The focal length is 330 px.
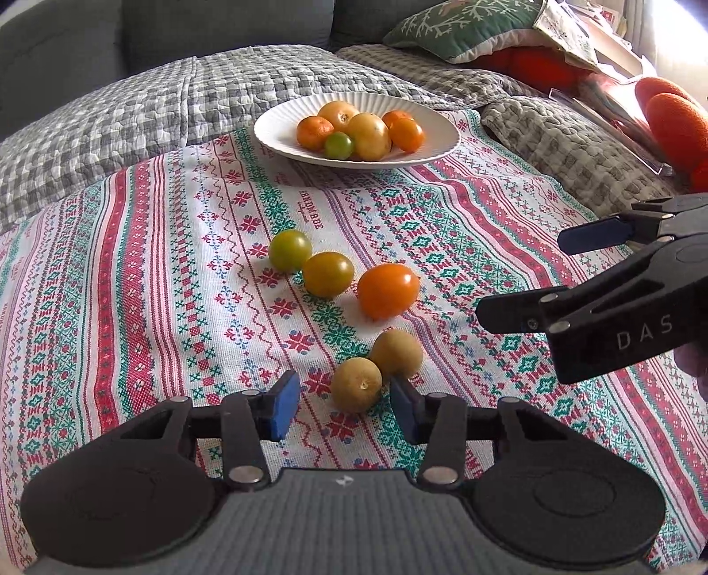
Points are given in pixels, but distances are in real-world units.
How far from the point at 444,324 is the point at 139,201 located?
295 millimetres

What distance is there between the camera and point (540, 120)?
0.342 m

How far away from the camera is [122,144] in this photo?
0.289 metres

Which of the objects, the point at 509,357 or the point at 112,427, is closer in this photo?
the point at 112,427

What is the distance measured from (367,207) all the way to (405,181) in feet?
0.223

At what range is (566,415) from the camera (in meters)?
0.151

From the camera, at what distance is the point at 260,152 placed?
12.68 inches

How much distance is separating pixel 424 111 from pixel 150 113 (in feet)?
1.090

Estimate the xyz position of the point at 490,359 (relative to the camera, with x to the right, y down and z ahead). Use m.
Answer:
(0.087, 0.034, 0.181)

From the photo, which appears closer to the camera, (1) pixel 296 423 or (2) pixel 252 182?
(1) pixel 296 423

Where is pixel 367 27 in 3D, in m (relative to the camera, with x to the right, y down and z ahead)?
(0.064, -0.747, 0.663)

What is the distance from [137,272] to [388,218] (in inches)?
7.69

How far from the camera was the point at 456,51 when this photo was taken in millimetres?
429

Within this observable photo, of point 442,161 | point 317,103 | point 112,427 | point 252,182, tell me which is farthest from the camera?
point 317,103

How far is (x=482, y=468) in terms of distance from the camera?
0.139m

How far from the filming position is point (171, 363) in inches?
6.60

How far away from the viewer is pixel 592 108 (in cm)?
41.7
